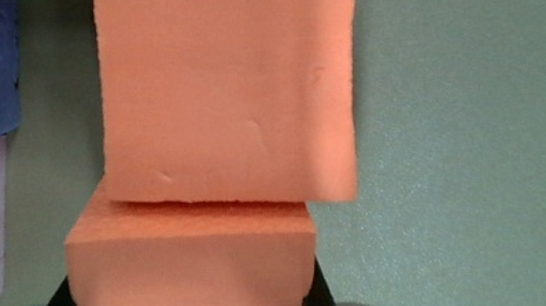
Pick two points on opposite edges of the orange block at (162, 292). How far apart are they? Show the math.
Real size ~ 5.6 cm
Edges: (72, 292), (306, 292)
Size in pixels = 306 - 72 = 234 px
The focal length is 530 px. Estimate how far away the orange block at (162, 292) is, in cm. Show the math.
Depth = focal length * real size / size in pixels = 530 * 5.6 / 234 = 12.7 cm
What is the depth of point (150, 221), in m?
0.126
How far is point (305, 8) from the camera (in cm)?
12.1
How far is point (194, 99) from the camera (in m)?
0.125
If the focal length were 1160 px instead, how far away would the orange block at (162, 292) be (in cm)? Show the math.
Depth = focal length * real size / size in pixels = 1160 * 5.6 / 234 = 27.8 cm
